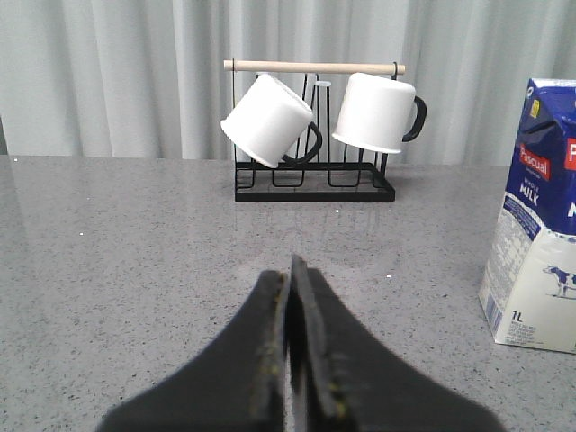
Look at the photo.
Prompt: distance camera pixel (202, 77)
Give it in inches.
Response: 28.7 inches.

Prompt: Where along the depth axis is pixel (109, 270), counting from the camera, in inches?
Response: 17.6 inches.

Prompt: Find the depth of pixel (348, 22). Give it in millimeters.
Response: 708 millimeters.

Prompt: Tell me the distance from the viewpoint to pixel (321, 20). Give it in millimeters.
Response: 687 millimeters.

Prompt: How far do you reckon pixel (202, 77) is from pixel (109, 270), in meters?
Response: 0.391 meters.

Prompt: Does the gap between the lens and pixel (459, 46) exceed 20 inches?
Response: Yes.

